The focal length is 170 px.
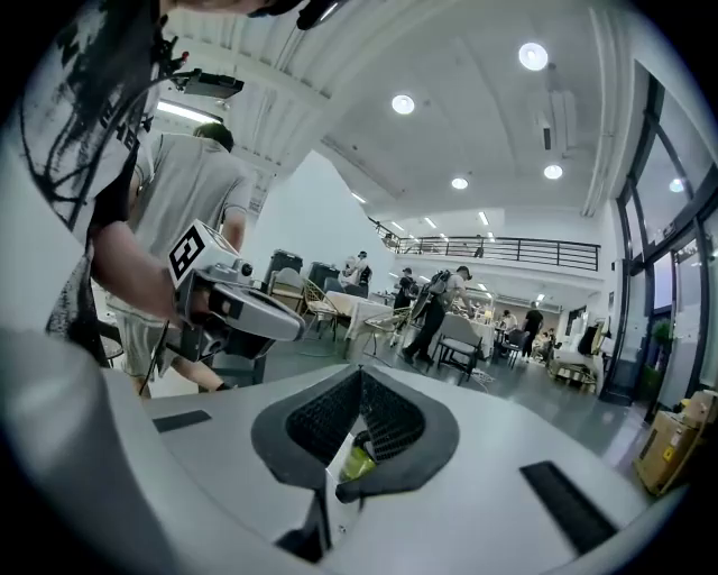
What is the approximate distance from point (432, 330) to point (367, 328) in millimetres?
906

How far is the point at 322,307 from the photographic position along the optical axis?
179.9 centimetres

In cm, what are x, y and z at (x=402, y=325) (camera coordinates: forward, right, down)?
(171.5, 42.9, 43.7)

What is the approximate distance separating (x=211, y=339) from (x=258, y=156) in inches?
146.88

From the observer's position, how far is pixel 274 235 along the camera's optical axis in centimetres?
277.3

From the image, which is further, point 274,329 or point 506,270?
point 506,270

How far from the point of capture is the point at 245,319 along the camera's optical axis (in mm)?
132

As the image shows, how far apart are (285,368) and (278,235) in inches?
93.27

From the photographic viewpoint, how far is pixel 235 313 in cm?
13.1

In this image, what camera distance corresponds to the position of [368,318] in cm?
175.2

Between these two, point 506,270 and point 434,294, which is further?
point 506,270

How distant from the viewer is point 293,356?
1.515m

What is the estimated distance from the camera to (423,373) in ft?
5.804

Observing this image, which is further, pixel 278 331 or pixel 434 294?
pixel 434 294

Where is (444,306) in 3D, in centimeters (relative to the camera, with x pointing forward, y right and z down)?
(205.4, 107.8, 29.6)

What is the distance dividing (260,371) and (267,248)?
2.435 m

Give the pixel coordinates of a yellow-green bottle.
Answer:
(357, 461)

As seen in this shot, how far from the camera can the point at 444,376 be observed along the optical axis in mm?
1776
